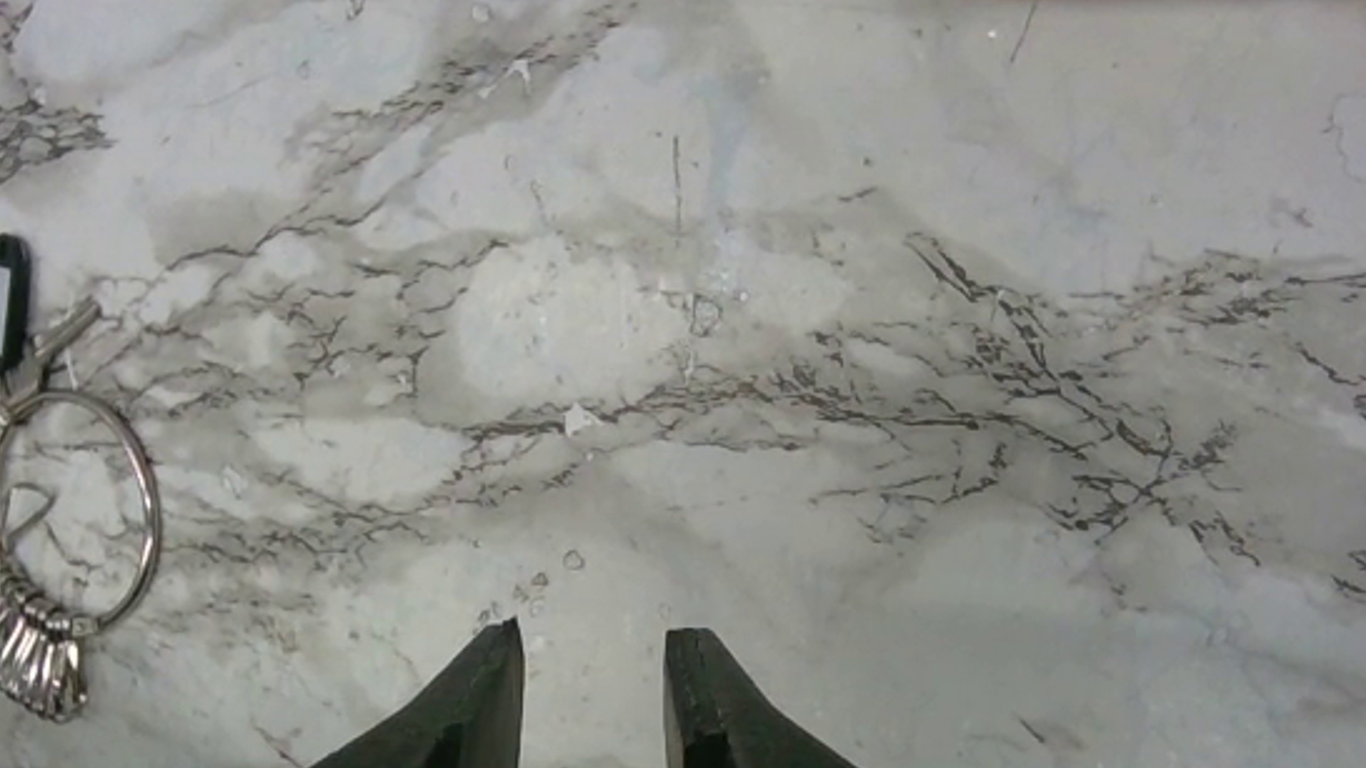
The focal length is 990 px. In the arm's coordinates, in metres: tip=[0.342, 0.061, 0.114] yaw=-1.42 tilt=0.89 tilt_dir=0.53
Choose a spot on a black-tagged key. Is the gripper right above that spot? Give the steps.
Black-tagged key: pixel (8, 291)
Going straight down, the gripper lands at: (774, 567)
Offset right in the image: about -0.264 m
Offset up in the image: about 0.084 m
Image right, in the arm's axes = (cos(yaw), sin(yaw)) = (cos(-1.42), sin(-1.42)) = (0.150, -0.989)
Image up, in the arm's axes = (-sin(yaw), cos(yaw)) = (0.989, 0.150)
Move = offset right * image right + offset up * image up = -0.264 * (0.150, -0.989) + 0.084 * (0.989, 0.150) = (0.043, 0.274) m
Goal = tip + move = (0.342, 0.061) + (0.043, 0.274) = (0.385, 0.335) m
Length of the move = sqrt(0.043^2 + 0.274^2) = 0.277 m
Lined up (within 0.02 m)? 0.277 >= 0.02, so no
